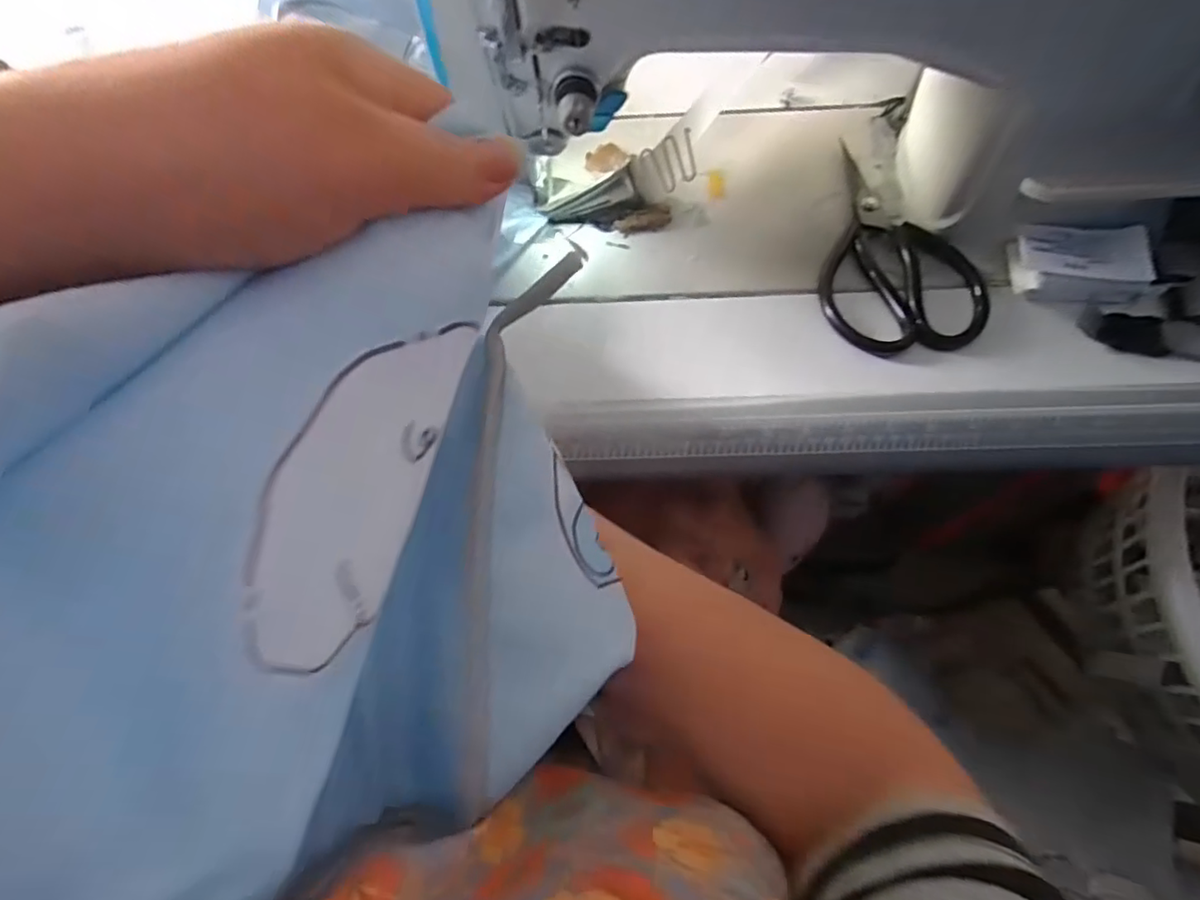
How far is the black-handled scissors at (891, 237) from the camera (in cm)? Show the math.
Edge pixels: (841, 141), (969, 345)
True size across the line of sight ≈ 16.7 cm
Size in pixels = √((969 - 841)² + (345 - 141)²) = 241 px
Focal length ≈ 590 px
Depth = focal length × true size / size in pixels = 590 × 16.7 / 241 = 40.9 cm
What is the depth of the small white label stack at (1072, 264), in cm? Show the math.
Edge pixels: (1007, 263), (1154, 264)
True size across the line of sight ≈ 9.3 cm
Size in pixels = √((1154 - 1007)² + (264 - 263)²) = 147 px
Depth = focal length × true size / size in pixels = 590 × 9.3 / 147 = 37.3 cm
